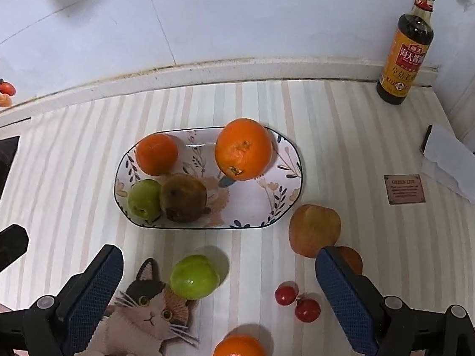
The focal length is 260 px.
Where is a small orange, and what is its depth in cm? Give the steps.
Pixel: (155, 151)
Edges: (136, 161), (177, 147)
Span in pixels = √((177 - 136)² + (161 - 147)²) = 43 px
Physical span ≈ 6.2 cm
Distance = focal length × physical span / span in pixels = 260 × 6.2 / 43 = 37.5 cm
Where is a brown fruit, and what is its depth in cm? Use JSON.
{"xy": [315, 227], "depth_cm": 27.9}
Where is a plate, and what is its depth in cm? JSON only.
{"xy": [253, 202], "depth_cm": 35.7}
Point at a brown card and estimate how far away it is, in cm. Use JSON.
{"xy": [403, 189], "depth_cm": 33.2}
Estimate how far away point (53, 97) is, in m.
0.503
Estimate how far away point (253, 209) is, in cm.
35.2
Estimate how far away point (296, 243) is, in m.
0.297
